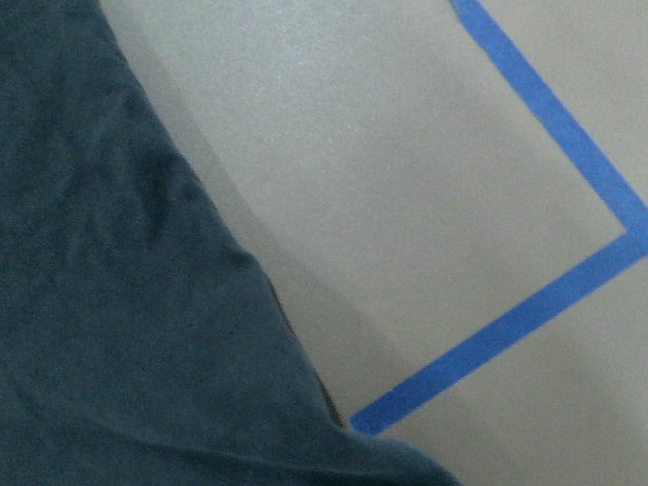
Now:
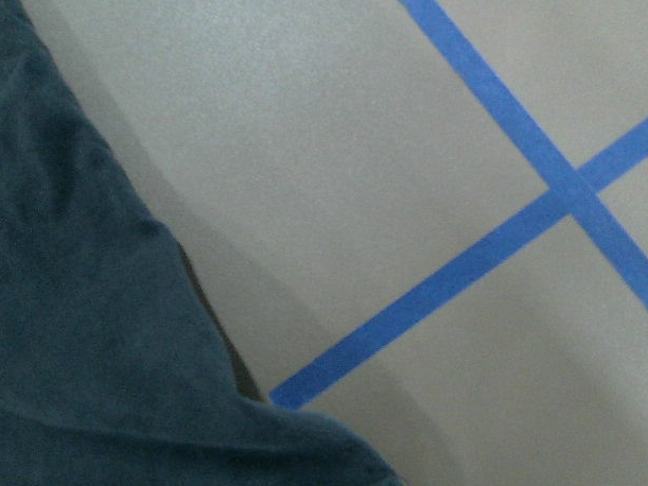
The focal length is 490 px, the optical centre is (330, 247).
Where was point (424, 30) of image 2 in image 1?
[504, 74]
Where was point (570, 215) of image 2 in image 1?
[646, 257]
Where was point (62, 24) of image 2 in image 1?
[155, 62]
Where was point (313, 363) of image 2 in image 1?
[392, 392]
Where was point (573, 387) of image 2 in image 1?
[647, 425]
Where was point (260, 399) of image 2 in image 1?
[341, 424]
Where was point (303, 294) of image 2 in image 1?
[384, 325]
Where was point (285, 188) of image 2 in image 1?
[367, 223]
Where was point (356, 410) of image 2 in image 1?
[434, 438]
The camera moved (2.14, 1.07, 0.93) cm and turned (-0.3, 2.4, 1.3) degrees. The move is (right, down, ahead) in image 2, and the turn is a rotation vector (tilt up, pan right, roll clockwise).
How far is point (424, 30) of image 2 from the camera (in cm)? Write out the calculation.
In image 1: (504, 74)
Lens distortion: small
Corrected for the turn = (504, 74) rotated by (0.3, -2.4, -1.3) degrees = (478, 70)
Parallax in x = 478 - 424 = 54 px
Pixels from centre = 478 - 330 = 148 px
Depth = (focal length * move right - pixels from centre * move ahead) / parallax = (490 * 2.14 - 148 * 0.93) / 54 = (1048.6 - 137.64) / 54 = 910.96 / 54 = 16.9 cm
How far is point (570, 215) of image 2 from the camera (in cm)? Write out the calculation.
In image 1: (646, 257)
Lens distortion: small
Corrected for the turn = (646, 257) rotated by (0.3, -2.4, -1.3) degrees = (618, 247)
Parallax in x = 618 - 570 = 48 px
Pixels from centre = 618 - 330 = 288 px
Depth = (focal length * move right - pixels from centre * move ahead) / parallax = (490 * 2.14 - 288 * 0.93) / 48 = (1048.6 - 267.84) / 48 = 780.76 / 48 = 16.3 cm
